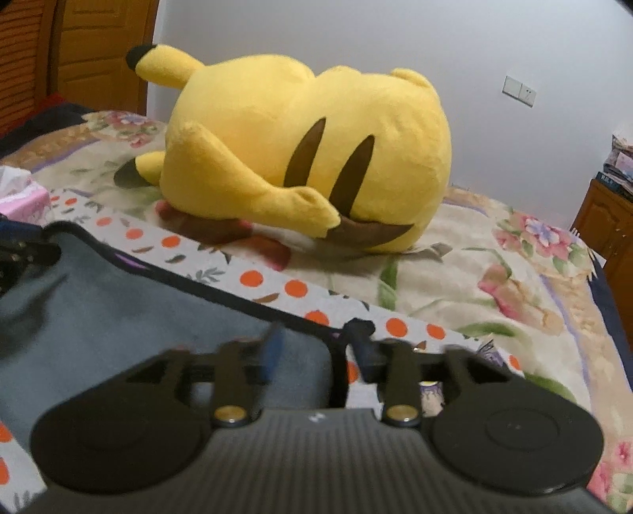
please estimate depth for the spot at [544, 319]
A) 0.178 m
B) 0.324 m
B) 0.324 m

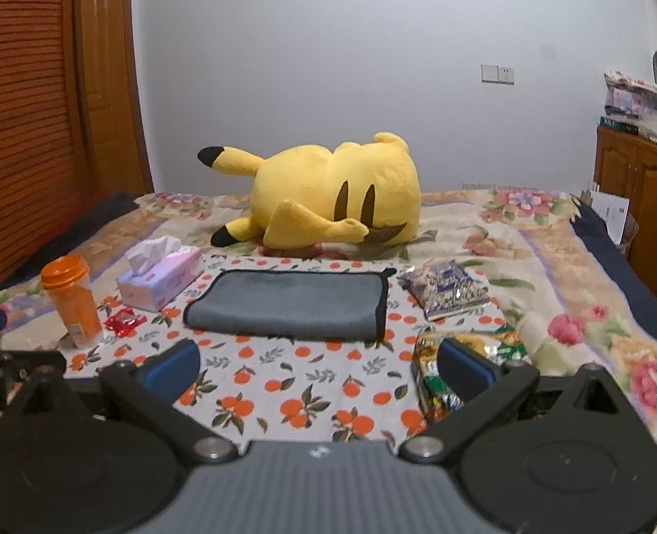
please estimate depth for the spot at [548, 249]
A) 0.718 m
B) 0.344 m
A) 0.718 m

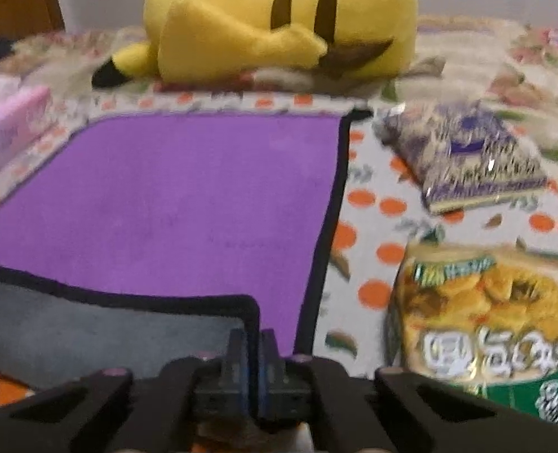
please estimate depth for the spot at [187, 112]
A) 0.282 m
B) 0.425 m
B) 0.425 m

